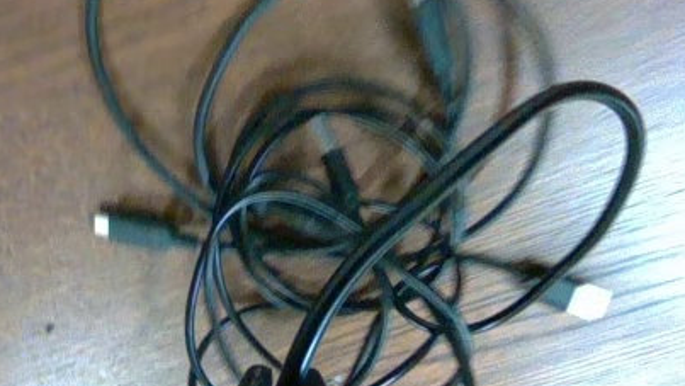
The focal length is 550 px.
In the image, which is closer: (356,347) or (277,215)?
(277,215)

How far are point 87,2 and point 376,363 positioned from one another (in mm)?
180

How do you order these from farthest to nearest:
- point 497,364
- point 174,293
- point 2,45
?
point 497,364, point 174,293, point 2,45

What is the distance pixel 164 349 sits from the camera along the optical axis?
0.23 metres

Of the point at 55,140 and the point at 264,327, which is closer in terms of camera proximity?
the point at 55,140

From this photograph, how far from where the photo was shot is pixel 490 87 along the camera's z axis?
0.21m

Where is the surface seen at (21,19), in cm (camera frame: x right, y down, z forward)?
(-11.3, -6.1, 18.4)

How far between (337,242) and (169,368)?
92 mm

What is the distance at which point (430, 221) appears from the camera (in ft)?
0.72

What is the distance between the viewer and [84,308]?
218mm

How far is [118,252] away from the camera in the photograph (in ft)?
0.70

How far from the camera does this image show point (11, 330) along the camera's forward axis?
218 millimetres

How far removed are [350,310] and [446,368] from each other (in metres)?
0.05

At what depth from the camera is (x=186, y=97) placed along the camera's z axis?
19.9 centimetres

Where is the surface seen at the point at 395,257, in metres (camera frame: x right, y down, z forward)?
(0.020, 0.025, 0.219)

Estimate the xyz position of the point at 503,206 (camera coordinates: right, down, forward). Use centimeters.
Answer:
(6.3, 0.5, 22.3)

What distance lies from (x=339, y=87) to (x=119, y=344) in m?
0.14

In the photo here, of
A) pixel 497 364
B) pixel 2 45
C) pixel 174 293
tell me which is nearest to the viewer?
pixel 2 45

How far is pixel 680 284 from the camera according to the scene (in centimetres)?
24.4

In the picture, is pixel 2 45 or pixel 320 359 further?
pixel 320 359

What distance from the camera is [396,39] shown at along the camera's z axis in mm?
201

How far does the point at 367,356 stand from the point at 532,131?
0.370 ft

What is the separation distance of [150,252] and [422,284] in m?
0.11
